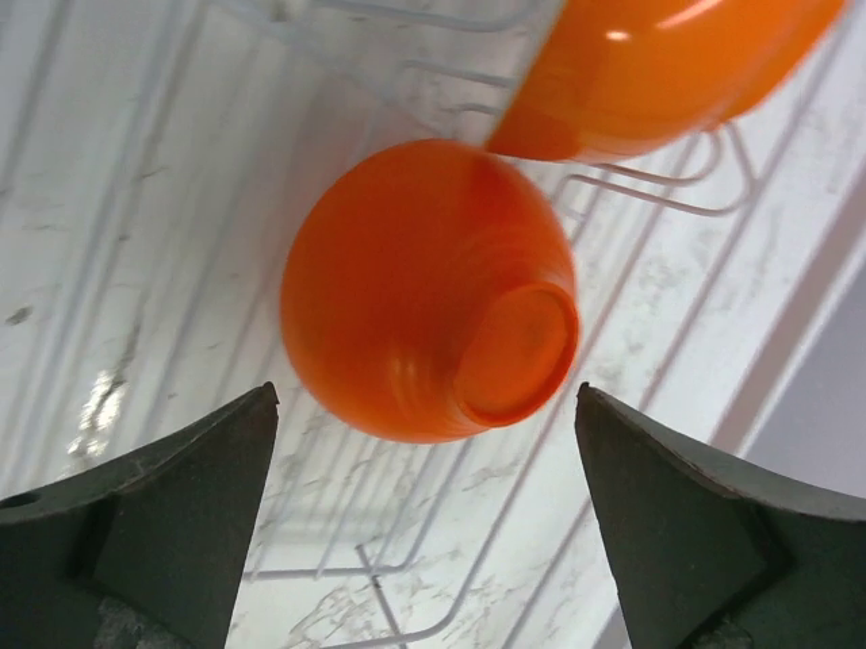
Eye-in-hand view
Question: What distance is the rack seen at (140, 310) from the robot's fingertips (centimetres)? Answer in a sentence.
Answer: From the fingertips, the distance to the rack comes to 10.1 centimetres.

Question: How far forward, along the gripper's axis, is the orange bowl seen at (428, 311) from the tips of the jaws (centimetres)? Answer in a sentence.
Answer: The gripper's remaining advance to be level with the orange bowl seen at (428, 311) is 1.4 centimetres.

